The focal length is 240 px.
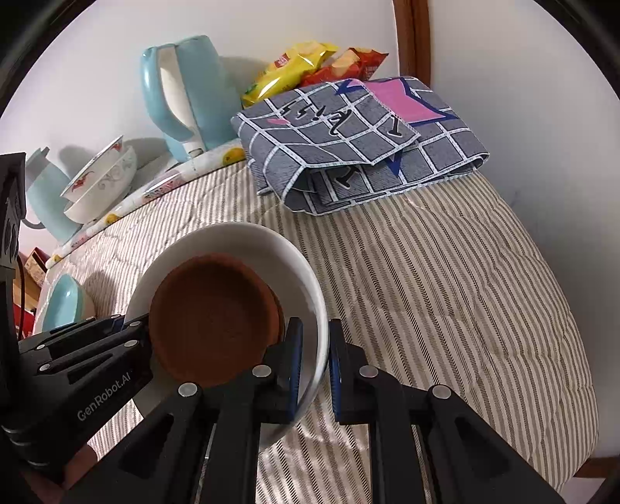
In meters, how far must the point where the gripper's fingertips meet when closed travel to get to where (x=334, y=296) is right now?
0.053

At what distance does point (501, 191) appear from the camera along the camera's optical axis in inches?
12.39

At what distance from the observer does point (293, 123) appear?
0.779 ft

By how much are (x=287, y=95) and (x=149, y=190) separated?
242 millimetres

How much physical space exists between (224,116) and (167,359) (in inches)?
13.29

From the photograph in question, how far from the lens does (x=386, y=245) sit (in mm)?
196

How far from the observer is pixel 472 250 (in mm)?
180

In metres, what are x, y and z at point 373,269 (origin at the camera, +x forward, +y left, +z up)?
(0.186, -0.047, -0.004)

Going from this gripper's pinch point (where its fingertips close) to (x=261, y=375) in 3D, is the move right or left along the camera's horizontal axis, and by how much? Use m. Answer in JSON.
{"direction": "left", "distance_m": 0.020}

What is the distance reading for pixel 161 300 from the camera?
108 mm

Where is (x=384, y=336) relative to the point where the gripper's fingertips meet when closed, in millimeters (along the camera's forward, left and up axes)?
(27, -47, -14)

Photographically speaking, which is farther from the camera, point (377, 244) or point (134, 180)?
point (134, 180)

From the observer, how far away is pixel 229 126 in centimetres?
30.4

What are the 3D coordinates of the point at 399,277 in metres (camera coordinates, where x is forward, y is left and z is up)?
(0.179, -0.066, -0.010)

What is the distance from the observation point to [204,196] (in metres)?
0.277

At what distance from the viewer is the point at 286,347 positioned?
92mm

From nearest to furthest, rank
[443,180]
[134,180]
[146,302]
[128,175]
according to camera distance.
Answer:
[146,302] → [443,180] → [128,175] → [134,180]

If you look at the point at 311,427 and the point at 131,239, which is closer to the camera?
the point at 311,427

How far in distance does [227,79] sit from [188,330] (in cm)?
36.6

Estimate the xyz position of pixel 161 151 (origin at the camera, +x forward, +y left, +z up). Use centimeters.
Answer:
(40.9, 34.4, 25.2)

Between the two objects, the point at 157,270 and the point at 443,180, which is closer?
the point at 157,270

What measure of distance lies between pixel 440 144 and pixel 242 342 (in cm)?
26.9

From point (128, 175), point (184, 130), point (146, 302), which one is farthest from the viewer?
point (128, 175)

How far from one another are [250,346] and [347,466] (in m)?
0.104

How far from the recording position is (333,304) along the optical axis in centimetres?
17.5

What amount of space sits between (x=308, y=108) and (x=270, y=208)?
5.22 inches

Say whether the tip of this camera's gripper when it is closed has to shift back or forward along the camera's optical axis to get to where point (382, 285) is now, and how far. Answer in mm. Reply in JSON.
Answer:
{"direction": "forward", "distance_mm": 49}
